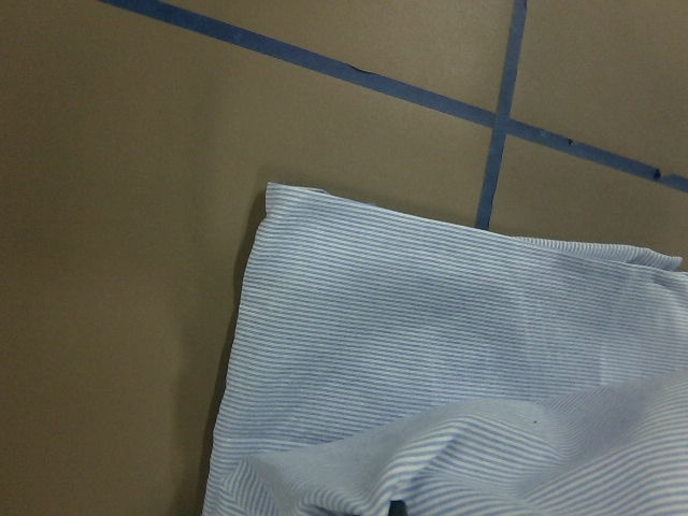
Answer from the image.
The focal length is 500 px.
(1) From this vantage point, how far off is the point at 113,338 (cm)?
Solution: 24.8 cm, roughly.
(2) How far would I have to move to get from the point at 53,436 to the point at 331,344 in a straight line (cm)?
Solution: The distance is about 14.2 cm.
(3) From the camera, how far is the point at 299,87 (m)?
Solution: About 0.272 m from the camera.
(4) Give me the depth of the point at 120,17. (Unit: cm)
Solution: 24.9 cm, roughly.
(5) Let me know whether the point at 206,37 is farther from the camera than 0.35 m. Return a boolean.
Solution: False
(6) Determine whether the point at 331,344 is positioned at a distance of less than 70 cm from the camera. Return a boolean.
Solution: True
